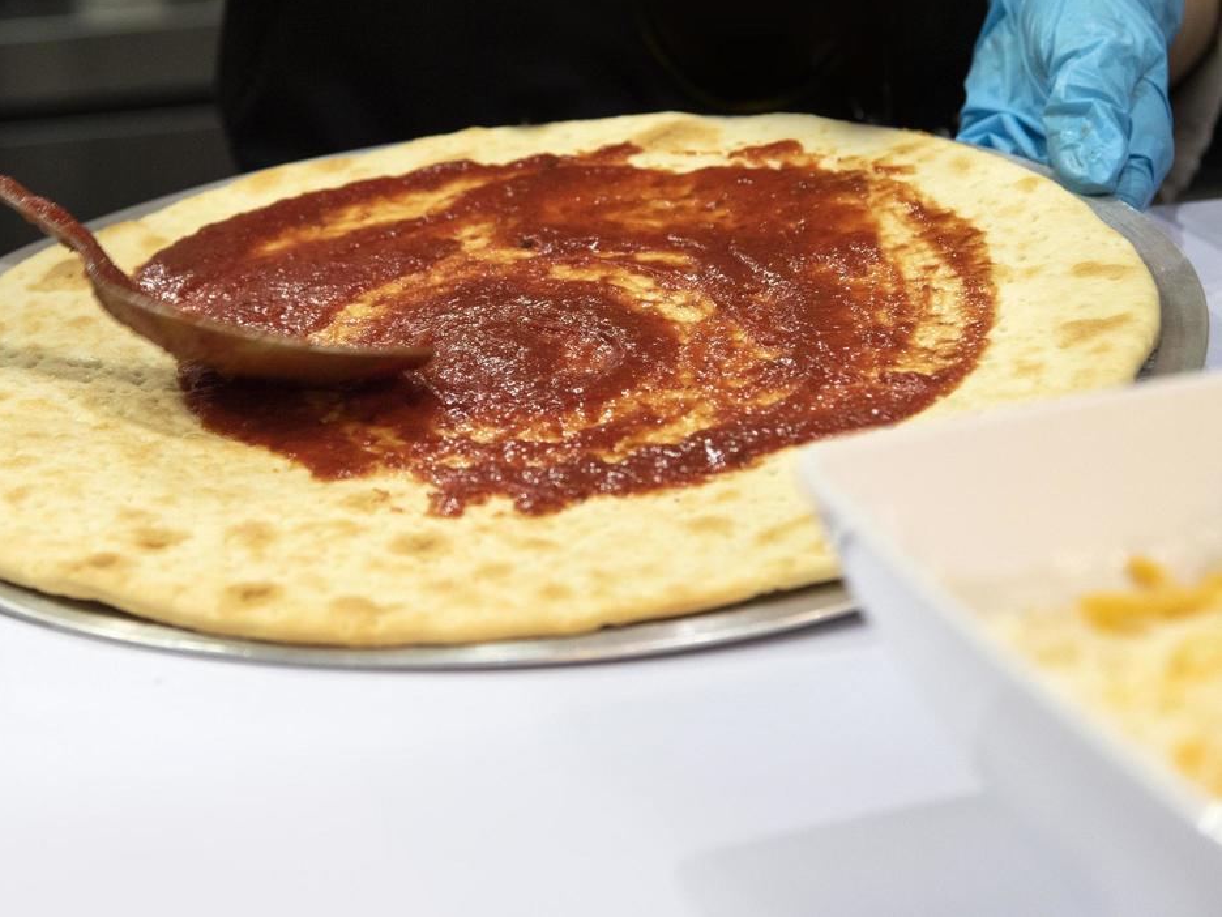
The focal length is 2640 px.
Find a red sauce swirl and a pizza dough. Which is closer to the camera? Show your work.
Red sauce swirl: pixel (592, 320), depth ≈ 84.9 cm
Pizza dough: pixel (383, 545), depth ≈ 73.3 cm
Compare the depths: 73.3 < 84.9
Closer to the camera: pizza dough
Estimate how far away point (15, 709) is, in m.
0.69
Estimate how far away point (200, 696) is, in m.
0.69
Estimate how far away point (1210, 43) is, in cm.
108.0
